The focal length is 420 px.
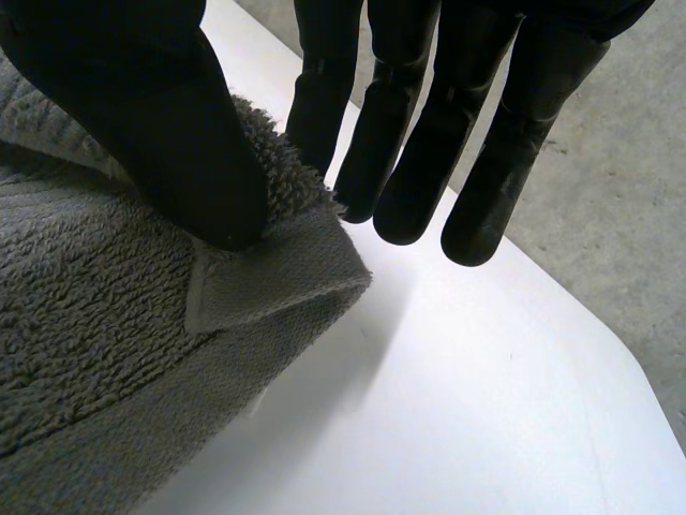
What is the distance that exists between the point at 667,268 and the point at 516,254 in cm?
16.1

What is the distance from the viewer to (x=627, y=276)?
47.4 cm

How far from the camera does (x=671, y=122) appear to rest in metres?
0.415

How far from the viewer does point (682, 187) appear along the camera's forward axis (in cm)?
42.9

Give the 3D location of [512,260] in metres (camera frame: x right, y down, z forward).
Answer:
(0.186, 0.007, 0.452)

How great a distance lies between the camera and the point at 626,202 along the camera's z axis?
451 mm

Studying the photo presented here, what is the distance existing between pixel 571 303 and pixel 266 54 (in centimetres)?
43.5

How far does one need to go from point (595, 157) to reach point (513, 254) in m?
0.133

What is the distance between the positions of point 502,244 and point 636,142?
0.549ft

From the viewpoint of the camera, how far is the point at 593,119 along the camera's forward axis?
43.8 cm

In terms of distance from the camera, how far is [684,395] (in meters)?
0.494

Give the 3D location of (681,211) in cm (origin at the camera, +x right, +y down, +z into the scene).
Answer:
(35.6, -4.4, 43.5)

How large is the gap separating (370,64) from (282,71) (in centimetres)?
12.0

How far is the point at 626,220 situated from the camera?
0.456 m

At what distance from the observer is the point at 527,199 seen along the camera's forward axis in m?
0.486

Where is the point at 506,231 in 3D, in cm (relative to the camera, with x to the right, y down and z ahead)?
(20.1, -2.7, 50.6)

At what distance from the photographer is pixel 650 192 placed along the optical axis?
17.33 inches

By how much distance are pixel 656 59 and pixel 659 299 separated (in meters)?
0.254
